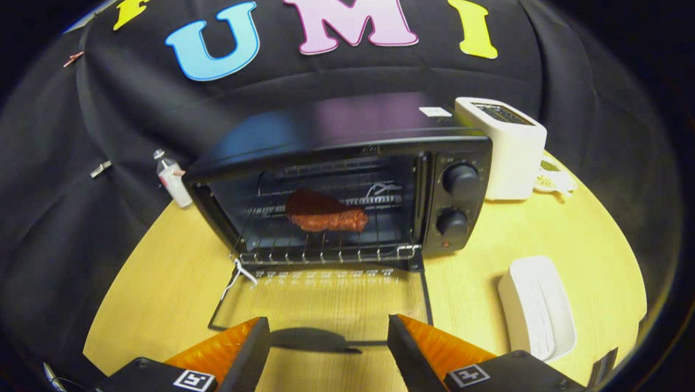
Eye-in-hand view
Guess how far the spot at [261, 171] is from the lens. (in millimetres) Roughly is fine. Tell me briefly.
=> Looks like 231 millimetres.
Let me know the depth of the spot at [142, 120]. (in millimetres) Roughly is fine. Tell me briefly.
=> 596 millimetres or so.
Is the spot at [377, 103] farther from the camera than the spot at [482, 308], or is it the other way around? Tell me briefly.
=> Farther: the spot at [377, 103]
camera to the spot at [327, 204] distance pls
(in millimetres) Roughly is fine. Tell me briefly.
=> The camera is 313 millimetres from the spot at [327, 204].
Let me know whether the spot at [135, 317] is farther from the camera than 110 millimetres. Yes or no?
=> yes
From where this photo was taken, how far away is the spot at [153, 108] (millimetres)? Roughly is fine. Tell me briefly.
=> Somewhere near 586 millimetres.
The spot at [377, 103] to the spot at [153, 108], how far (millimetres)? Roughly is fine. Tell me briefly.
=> The distance is about 780 millimetres.
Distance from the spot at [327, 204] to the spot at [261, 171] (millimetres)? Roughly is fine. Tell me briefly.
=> It comes to 110 millimetres.
